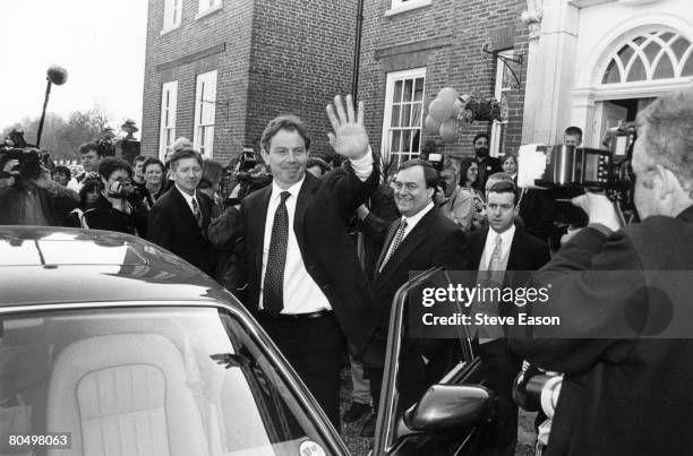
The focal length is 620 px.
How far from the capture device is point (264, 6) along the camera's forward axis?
41.6 ft

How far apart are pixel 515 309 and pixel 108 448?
1.25 meters

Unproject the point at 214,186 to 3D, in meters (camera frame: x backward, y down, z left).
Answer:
(-5.91, -0.40, 1.25)

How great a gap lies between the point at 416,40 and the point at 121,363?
10151 millimetres

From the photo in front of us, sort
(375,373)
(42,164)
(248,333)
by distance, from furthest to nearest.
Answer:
(42,164)
(375,373)
(248,333)

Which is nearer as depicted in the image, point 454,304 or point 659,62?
point 454,304

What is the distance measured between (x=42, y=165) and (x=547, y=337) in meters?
4.40

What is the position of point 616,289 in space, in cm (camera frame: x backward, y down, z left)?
(-152, 15, -66)

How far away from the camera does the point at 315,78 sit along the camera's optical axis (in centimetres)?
1379

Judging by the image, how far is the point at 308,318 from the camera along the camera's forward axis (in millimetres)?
3383

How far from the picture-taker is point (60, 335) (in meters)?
1.75

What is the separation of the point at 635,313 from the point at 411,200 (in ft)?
8.46

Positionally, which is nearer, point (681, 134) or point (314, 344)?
point (681, 134)

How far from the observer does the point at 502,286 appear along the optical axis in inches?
152

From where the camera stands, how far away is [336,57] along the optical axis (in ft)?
46.2

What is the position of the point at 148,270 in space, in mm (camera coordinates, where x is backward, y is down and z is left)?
(-2068, 142, 654)

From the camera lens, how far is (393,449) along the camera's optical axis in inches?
76.4

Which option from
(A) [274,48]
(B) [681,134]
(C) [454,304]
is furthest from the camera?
(A) [274,48]

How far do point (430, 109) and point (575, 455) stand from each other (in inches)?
310

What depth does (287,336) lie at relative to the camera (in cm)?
341

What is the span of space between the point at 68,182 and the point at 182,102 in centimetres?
590

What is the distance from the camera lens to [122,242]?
2.45 metres

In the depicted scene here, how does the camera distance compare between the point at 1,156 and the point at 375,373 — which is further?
the point at 1,156
